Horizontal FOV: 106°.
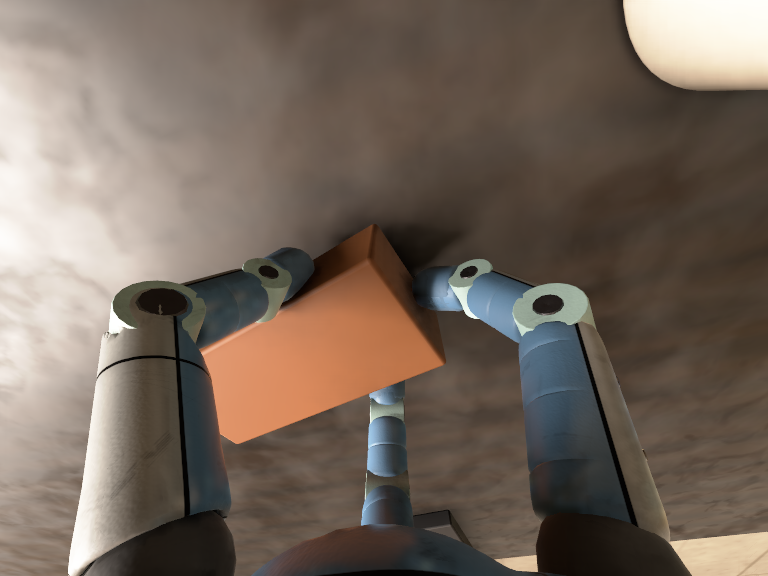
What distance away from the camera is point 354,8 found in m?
0.093

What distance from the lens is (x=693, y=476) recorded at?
257 millimetres

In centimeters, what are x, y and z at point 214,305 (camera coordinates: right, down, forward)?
(-4.5, 0.5, 7.6)

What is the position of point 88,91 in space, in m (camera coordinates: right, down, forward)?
(-0.106, -0.071, 0.104)

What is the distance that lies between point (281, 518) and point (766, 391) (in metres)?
0.412

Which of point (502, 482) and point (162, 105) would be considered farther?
point (502, 482)

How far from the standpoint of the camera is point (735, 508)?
0.293 metres

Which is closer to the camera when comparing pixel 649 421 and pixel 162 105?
pixel 162 105

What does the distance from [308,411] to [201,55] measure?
0.150 meters

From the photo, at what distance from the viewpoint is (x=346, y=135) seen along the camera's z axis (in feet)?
0.369

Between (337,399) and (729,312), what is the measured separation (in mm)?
217

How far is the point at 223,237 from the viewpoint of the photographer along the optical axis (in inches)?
5.29

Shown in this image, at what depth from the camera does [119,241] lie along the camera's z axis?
0.135m

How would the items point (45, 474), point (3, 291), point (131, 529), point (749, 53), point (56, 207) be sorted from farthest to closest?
1. point (45, 474)
2. point (3, 291)
3. point (56, 207)
4. point (749, 53)
5. point (131, 529)

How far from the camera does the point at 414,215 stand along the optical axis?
0.425 ft

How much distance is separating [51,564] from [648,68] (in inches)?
28.02

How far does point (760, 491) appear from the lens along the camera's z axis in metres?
0.274

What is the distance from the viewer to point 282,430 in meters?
0.216

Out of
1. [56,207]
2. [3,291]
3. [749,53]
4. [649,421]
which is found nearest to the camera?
[749,53]

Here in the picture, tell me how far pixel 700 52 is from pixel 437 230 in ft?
0.297

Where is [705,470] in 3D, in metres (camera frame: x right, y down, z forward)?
(0.279, 0.158, 0.252)

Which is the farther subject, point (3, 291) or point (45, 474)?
point (45, 474)

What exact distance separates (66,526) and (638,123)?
1.856ft
